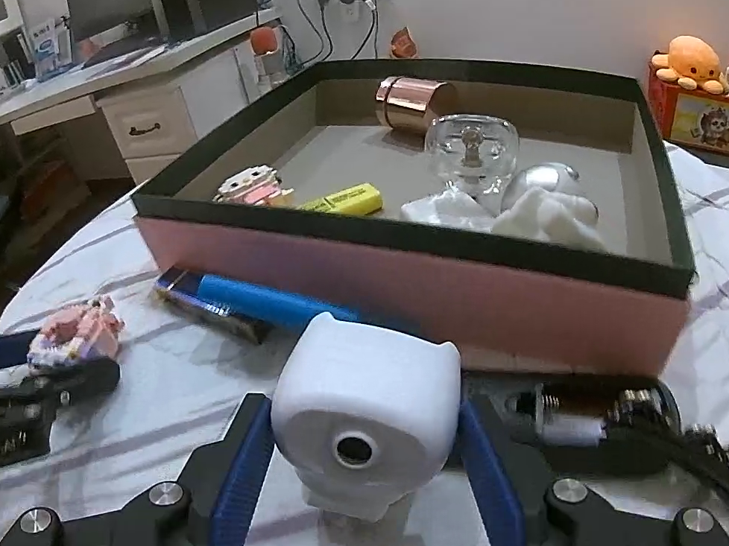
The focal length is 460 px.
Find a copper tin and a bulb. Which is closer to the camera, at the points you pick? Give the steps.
Copper tin: pixel (414, 101), depth ≈ 31.1 cm
Bulb: pixel (589, 425), depth ≈ 14.1 cm
Comparison: 14.1 < 31.1
Closer to the camera: bulb
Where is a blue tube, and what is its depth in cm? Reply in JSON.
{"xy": [269, 302], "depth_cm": 18.8}
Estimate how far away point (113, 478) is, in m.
0.161
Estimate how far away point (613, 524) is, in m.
0.063
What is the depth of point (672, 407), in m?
0.136
